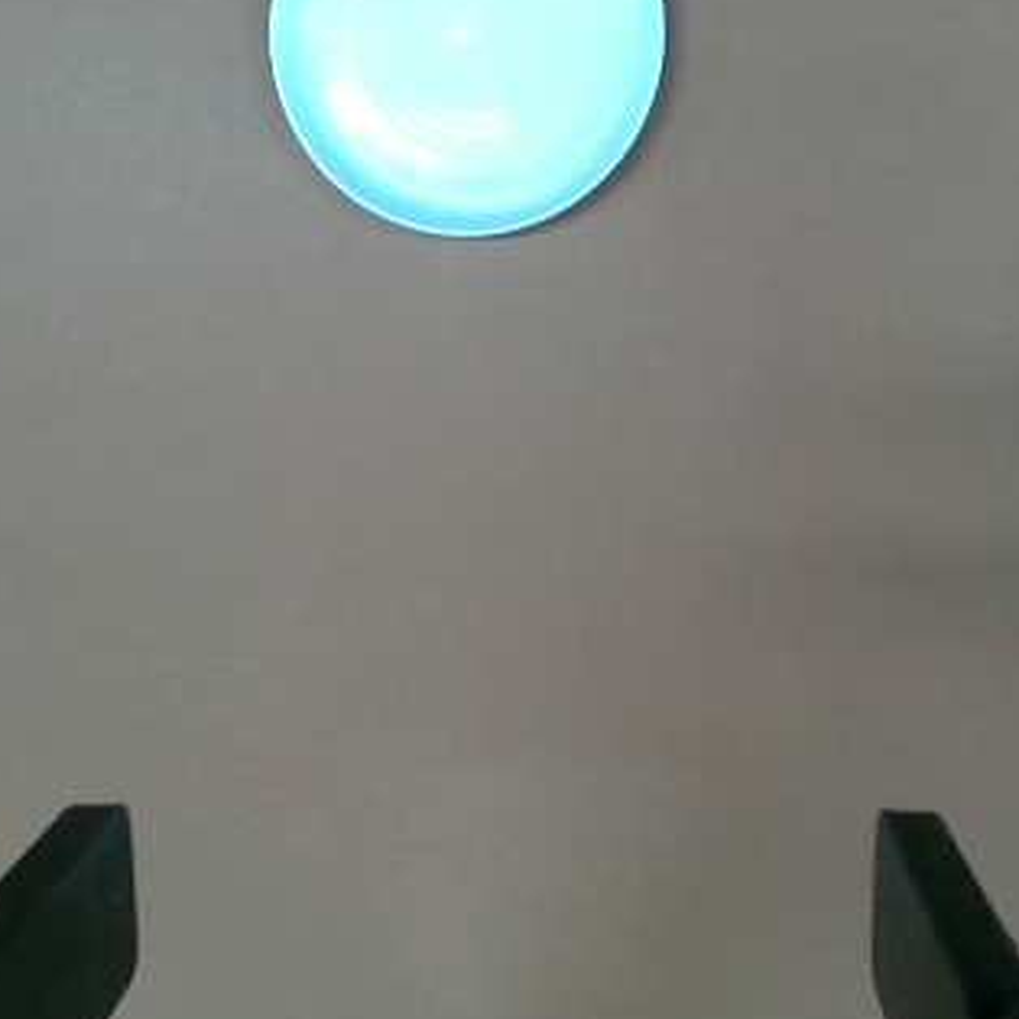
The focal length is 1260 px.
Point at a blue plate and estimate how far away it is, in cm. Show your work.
Position in the image: (465, 11)
Opposite edges: (270, 32), (663, 32)
Apparent size = 663 - 270 = 393 px
Actual size: about 18.4 cm
Distance = focal length * actual size / apparent size = 1260 * 18.4 / 393 = 59.0 cm
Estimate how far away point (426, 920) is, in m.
0.664
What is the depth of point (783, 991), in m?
0.656
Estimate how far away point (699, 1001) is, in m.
0.660
